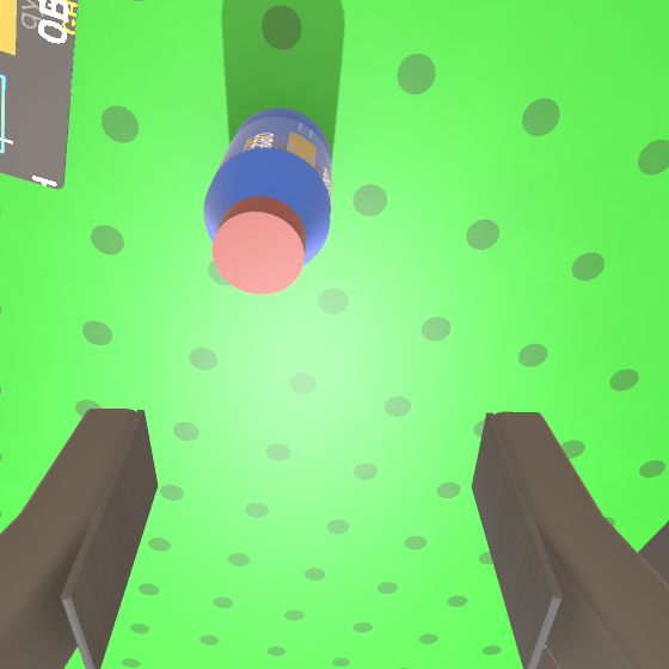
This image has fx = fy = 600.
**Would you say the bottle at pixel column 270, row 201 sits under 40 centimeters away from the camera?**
Yes.

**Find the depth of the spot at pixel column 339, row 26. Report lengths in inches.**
9.5 inches.

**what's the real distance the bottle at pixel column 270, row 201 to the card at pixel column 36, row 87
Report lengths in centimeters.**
13.7 centimeters.

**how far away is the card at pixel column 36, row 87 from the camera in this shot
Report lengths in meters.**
0.254 meters.

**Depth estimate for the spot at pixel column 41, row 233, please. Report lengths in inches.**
11.6 inches.

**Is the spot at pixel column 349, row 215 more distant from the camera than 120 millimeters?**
Yes.

